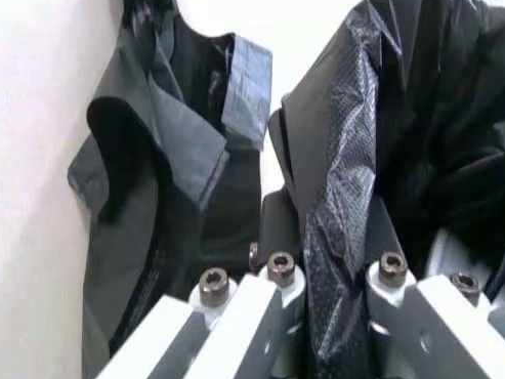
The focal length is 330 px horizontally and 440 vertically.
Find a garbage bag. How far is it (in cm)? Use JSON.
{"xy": [165, 169], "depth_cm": 31.9}
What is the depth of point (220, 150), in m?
0.344
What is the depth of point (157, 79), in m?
0.355
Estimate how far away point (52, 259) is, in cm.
35.0
